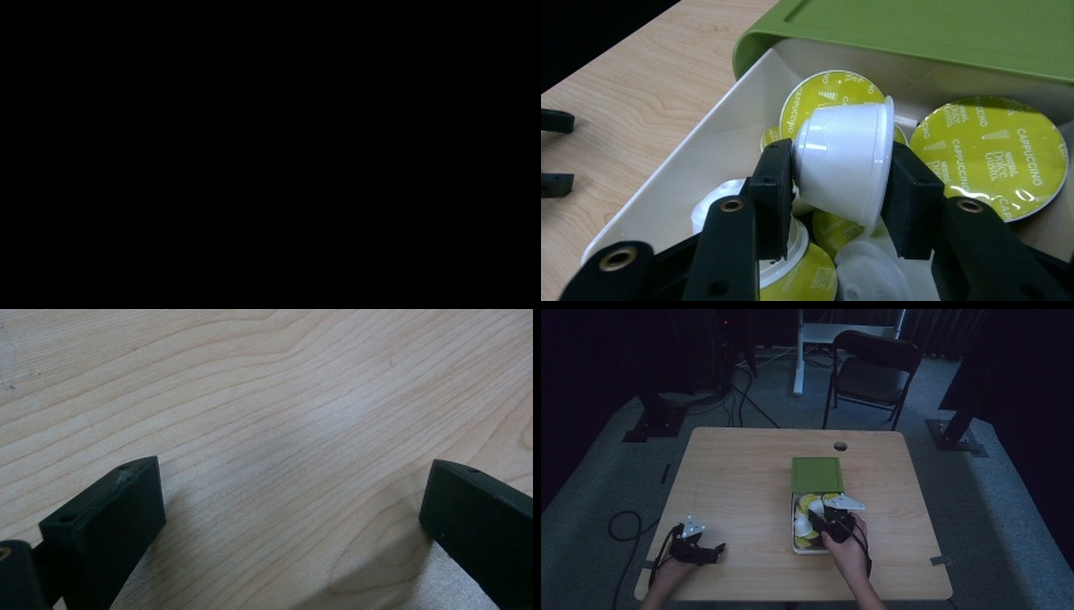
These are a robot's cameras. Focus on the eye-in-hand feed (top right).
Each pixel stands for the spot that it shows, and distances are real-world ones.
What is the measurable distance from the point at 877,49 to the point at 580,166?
30.9 centimetres

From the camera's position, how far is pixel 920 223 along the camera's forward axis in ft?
0.244

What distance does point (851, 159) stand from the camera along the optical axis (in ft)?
0.282

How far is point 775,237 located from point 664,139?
24.5 centimetres

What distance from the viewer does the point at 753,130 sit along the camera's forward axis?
0.141 m

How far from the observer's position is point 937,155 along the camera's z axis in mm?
114

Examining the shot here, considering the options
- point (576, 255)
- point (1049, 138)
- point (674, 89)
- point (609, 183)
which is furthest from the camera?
point (674, 89)

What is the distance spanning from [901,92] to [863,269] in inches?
3.22

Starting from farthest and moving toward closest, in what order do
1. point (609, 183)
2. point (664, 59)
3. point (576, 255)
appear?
point (664, 59) > point (609, 183) > point (576, 255)

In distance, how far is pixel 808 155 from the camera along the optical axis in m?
0.091

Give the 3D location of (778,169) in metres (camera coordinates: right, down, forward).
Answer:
(-0.008, 0.005, 0.080)

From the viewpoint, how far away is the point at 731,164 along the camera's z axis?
13.3 cm

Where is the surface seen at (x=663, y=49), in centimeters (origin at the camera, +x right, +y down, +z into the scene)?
(-20.6, -14.5, 39.0)

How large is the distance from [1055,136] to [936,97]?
0.147 feet

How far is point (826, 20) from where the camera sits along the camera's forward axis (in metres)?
0.131

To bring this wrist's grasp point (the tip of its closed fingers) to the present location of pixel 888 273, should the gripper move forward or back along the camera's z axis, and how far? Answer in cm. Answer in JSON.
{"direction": "back", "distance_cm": 2.4}

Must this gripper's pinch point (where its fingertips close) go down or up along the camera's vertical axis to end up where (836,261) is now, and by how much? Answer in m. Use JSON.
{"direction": "down", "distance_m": 0.037}

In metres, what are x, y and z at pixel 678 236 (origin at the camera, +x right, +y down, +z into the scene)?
(-0.055, 0.037, 0.117)

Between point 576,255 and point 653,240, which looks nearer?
point 653,240

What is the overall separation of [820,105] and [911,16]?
5.8 centimetres

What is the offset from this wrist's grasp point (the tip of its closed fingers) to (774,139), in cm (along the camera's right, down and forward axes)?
(-2.6, -1.2, 2.9)

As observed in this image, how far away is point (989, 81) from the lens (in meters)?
0.105

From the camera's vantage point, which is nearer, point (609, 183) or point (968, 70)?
point (968, 70)

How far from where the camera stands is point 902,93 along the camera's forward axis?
0.428ft

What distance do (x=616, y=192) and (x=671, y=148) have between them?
0.060 m

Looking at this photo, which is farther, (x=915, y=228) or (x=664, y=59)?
(x=664, y=59)

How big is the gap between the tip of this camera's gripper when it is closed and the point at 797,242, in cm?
3.6
